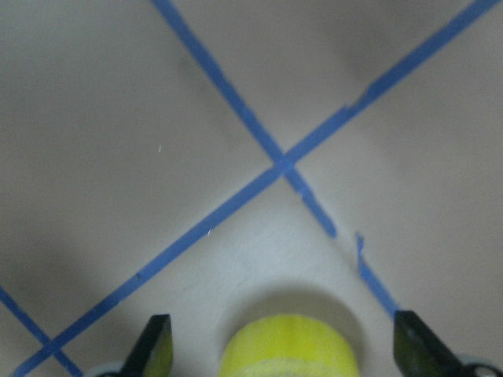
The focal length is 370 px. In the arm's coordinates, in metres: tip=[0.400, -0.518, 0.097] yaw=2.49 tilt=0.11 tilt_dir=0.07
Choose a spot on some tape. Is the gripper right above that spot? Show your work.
Tape: pixel (288, 345)
Where the gripper would land: (282, 245)
Error right in the picture ≈ 0.003 m
Error up in the picture ≈ -0.060 m
Picture right, in the arm's axes = (cos(yaw), sin(yaw)) = (cos(2.49), sin(2.49)) = (-0.795, 0.606)
Picture up, in the arm's axes = (-sin(yaw), cos(yaw)) = (-0.606, -0.795)
Move = error right × picture right + error up × picture up = 0.003 × (-0.795, 0.606) + (-0.060) × (-0.606, -0.795) = (0.034, 0.050) m
Goal = tip + move = (0.400, -0.518) + (0.034, 0.050) = (0.434, -0.468) m
Distance to move = √(0.034² + 0.050²) = 0.060 m
Lined up (within 0.02 m)? 0.060 ≥ 0.02, so no
